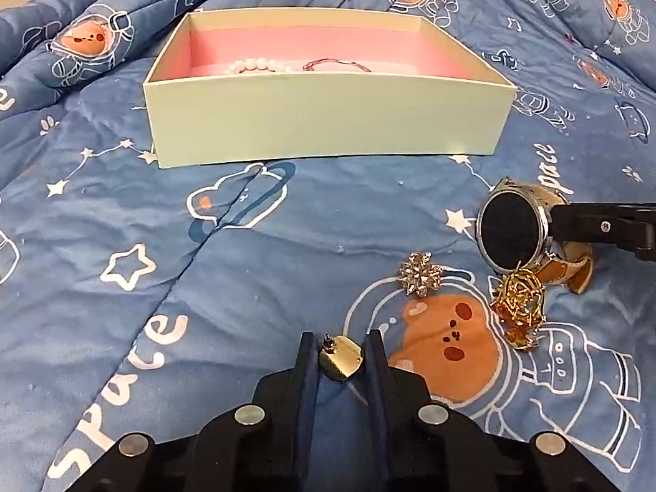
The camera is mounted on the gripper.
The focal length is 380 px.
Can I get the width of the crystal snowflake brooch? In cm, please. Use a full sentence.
The real-world width of the crystal snowflake brooch is close to 1.6 centimeters.
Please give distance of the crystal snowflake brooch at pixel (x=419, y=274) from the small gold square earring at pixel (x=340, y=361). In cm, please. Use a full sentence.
The 3D distance between the crystal snowflake brooch and the small gold square earring comes to 4.9 centimeters.
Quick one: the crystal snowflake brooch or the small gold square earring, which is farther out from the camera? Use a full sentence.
Given the small gold square earring and the crystal snowflake brooch, the farther one from the lens is the crystal snowflake brooch.
